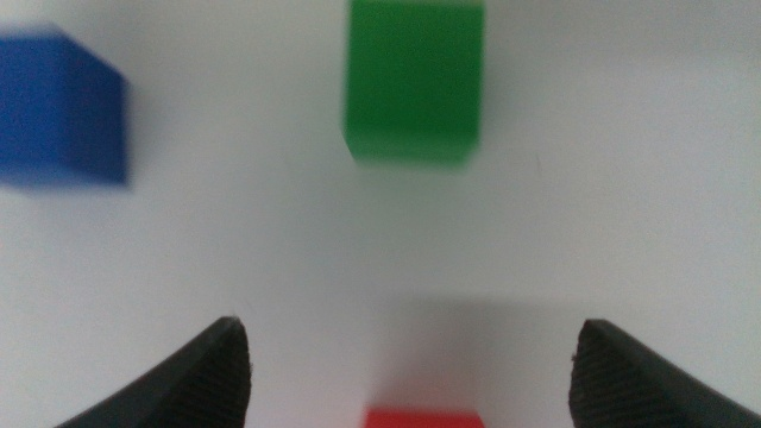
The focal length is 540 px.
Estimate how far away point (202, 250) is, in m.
0.24
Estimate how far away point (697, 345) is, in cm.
23.9
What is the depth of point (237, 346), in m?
0.11
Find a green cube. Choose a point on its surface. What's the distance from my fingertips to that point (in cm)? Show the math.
Where the fingertips would meet: pixel (410, 356), depth ≈ 11.9 cm
Green cube: pixel (414, 82), depth ≈ 19.4 cm
Ahead = object depth - fingertip depth = 19.4 - 11.9 = 7.5 cm
Right of the fingertips ≈ 0.6 cm
Down from the fingertips ≈ -7.8 cm
Distance = √(ahead² + right² + down²) = √(7.5² + 0.6² + (-7.8)²) = 10.8 cm
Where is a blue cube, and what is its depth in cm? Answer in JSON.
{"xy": [60, 109], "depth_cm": 19.6}
